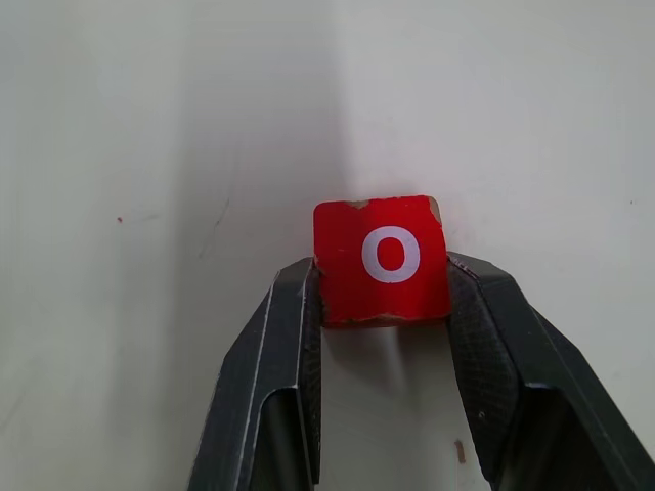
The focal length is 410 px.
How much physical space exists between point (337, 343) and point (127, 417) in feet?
0.18

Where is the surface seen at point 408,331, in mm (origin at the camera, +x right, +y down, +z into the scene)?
(22, 22, 103)

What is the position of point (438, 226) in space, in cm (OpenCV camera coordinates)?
(2.8, -0.5, 9.8)

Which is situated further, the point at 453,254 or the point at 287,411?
the point at 453,254

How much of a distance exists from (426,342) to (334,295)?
28 mm

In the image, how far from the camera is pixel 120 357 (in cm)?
10.4

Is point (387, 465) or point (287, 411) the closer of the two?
point (287, 411)

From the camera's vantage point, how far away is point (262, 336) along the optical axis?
0.229 feet

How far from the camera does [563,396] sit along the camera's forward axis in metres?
0.06

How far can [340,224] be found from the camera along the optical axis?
100mm

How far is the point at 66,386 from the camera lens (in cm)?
10.2

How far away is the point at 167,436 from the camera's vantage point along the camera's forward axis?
0.10m

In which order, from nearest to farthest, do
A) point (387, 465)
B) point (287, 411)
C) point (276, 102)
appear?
point (287, 411)
point (387, 465)
point (276, 102)

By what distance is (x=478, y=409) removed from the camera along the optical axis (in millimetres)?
74

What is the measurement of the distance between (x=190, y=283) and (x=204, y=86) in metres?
0.07

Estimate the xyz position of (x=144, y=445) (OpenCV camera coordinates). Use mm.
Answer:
(-43, 49, 97)

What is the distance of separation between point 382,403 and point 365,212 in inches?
1.84

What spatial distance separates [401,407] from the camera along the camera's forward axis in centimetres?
9.6

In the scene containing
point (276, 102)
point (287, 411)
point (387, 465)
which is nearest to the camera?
point (287, 411)

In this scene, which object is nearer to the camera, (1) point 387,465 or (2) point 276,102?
(1) point 387,465

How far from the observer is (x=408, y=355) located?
0.10 m
